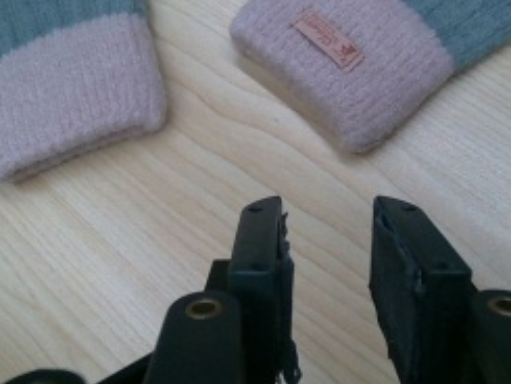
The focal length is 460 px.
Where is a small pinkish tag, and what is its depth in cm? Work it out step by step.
Location: (313, 26)
Edges: (303, 17), (357, 64)
Size in the image = √((357 - 303)² + (64 - 17)²) = 72 px
Physical size ≈ 2.9 cm
Depth = focal length · physical size / size in the image = 460 · 2.9 / 72 = 18.5 cm
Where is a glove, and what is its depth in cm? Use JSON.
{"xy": [34, 15], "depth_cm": 19.6}
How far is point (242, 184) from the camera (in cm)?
18.4
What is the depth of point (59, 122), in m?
0.180
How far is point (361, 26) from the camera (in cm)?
17.4
